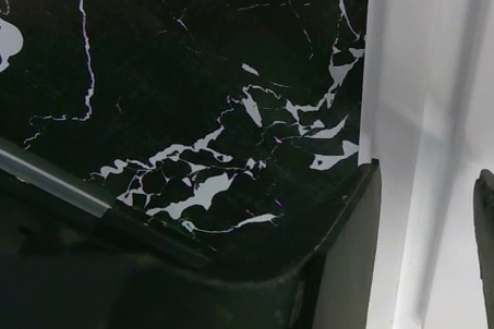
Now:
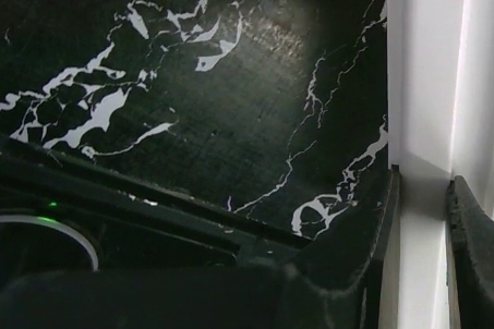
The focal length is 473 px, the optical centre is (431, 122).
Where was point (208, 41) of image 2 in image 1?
[329, 140]
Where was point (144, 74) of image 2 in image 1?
[252, 163]
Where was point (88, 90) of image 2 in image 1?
[193, 169]
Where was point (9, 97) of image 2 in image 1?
[117, 162]
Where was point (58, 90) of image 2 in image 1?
[163, 164]
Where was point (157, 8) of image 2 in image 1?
[275, 95]
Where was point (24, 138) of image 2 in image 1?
[129, 202]
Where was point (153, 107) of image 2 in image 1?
[257, 196]
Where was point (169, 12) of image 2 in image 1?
[288, 102]
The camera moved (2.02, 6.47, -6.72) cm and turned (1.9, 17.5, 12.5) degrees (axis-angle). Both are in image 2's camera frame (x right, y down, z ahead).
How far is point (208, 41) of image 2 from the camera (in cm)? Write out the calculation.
In image 1: (329, 140)
Lens distortion: small
Without the rotation = (329, 140) rotated by (-1.9, -17.5, -12.5) degrees = (172, 200)
Parallax in y = 200 - 41 = 159 px
Pixels from centre = 200 - 122 = 78 px
Depth = (focal length * move down - pixels from centre * move ahead) / parallax = (473 * 6.47 - 78 * (-6.72)) / 159 = (3060.31 - (-524.16)) / 159 = 3584.47 / 159 = 22.5 cm
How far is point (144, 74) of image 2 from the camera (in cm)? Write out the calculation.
In image 1: (252, 163)
Lens distortion: small
Without the rotation = (252, 163) rotated by (-1.9, -17.5, -12.5) degrees = (77, 251)
Parallax in y = 251 - 74 = 177 px
Pixels from centre = 251 - 122 = 129 px
Depth = (focal length * move down - pixels from centre * move ahead) / parallax = (473 * 6.47 - 129 * (-6.72)) / 177 = (3060.31 - (-866.88)) / 177 = 3927.19 / 177 = 22.2 cm
